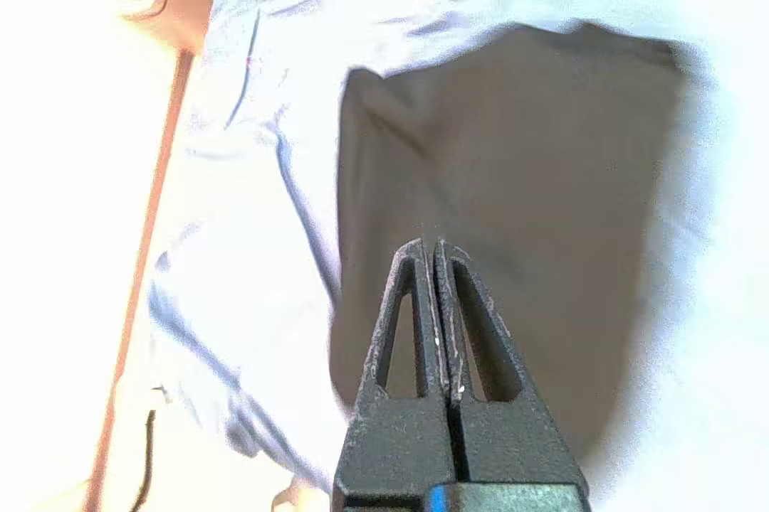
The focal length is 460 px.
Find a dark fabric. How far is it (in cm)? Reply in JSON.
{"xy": [501, 143], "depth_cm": 38.7}
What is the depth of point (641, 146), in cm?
35.4
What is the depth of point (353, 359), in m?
0.436
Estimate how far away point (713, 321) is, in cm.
34.1
